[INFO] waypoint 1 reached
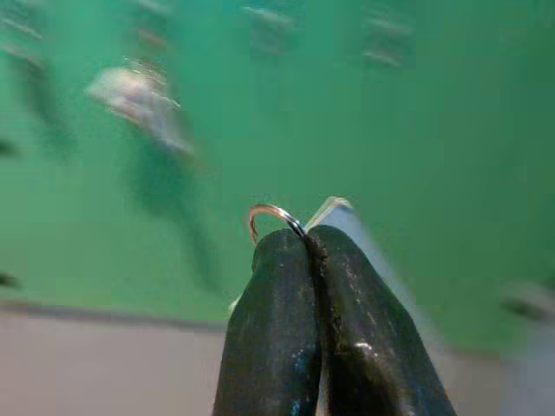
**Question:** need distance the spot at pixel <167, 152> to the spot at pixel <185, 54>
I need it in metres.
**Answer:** Approximately 0.087 metres.

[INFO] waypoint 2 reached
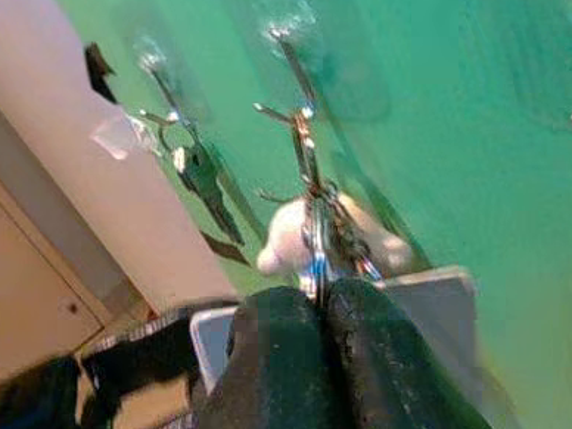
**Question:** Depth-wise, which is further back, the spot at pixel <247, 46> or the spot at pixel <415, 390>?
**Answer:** The spot at pixel <247, 46>.

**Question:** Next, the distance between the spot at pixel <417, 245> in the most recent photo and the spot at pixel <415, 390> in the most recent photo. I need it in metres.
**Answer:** Approximately 0.130 metres.

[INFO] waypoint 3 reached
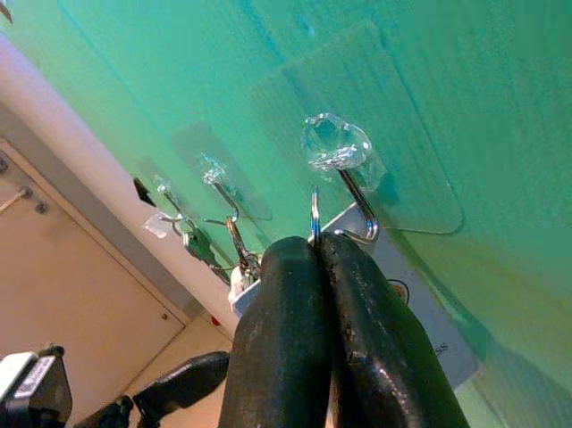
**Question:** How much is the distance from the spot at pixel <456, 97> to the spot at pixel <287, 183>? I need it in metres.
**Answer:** Approximately 0.080 metres.

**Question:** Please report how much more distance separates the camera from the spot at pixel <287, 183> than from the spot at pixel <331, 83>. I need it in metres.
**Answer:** Approximately 0.053 metres.

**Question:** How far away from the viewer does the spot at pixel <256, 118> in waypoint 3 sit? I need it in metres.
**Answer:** Approximately 0.123 metres.

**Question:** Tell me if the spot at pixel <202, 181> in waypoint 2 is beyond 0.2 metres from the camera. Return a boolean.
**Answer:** True

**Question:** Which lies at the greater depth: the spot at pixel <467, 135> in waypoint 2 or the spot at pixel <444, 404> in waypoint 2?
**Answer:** The spot at pixel <467, 135> in waypoint 2.

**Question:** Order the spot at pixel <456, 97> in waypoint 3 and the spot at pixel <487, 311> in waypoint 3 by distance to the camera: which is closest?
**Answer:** The spot at pixel <456, 97> in waypoint 3.

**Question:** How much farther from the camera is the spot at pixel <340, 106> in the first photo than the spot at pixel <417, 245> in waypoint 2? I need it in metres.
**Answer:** 0.106 metres.

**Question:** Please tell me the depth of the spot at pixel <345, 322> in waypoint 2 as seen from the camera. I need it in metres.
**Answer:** Approximately 0.080 metres.

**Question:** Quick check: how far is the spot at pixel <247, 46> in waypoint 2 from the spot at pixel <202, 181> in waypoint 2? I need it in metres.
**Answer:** Approximately 0.106 metres.

